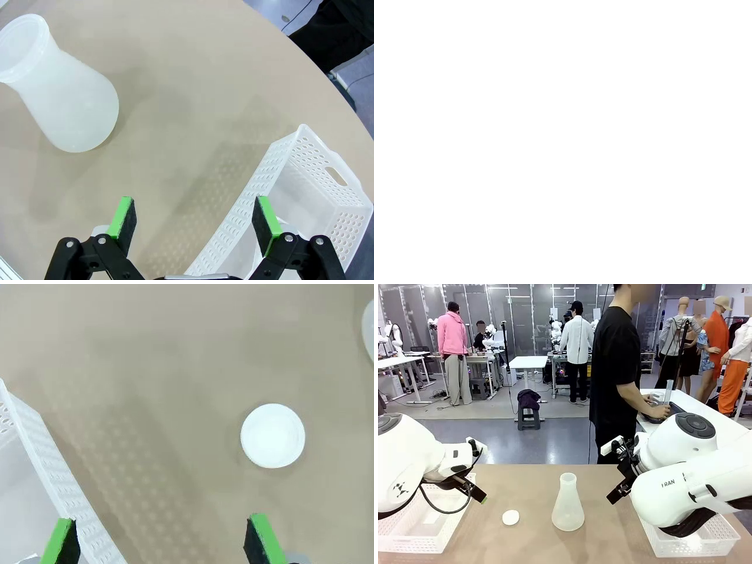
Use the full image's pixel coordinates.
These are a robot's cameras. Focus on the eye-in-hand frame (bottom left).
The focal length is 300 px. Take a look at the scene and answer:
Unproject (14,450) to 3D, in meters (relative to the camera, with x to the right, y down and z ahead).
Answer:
(-0.164, 0.024, 0.257)

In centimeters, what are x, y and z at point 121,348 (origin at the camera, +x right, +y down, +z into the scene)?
(-6.0, -7.1, 27.2)

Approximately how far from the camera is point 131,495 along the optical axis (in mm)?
249

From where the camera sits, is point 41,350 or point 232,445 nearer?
point 232,445

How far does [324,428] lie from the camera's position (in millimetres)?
254

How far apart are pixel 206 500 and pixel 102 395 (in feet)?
0.426

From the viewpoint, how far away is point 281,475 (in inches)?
9.78

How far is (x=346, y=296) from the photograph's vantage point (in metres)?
0.279

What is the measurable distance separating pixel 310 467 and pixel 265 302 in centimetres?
16.2

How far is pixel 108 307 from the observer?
0.921ft

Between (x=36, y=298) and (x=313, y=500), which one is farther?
(x=36, y=298)

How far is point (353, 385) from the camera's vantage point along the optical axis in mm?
261

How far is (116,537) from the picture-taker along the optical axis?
0.796 feet

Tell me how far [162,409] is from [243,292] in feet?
0.469

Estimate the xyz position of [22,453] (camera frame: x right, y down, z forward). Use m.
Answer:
(-0.155, 0.027, 0.257)

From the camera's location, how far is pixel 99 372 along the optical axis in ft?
0.881

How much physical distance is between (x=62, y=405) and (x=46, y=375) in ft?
0.122

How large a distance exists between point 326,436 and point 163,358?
0.534 ft

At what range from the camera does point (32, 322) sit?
0.282 m

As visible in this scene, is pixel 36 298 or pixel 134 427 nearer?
pixel 134 427

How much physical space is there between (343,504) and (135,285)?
0.290 m
